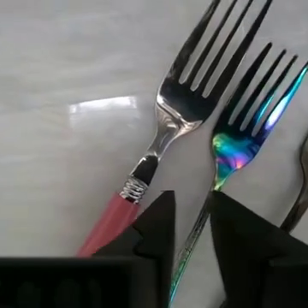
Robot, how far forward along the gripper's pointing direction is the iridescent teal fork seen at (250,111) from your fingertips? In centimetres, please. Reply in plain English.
Along where the gripper points, the separation between its tips and the iridescent teal fork seen at (250,111) is 3.4 centimetres.
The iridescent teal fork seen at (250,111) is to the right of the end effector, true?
Yep.
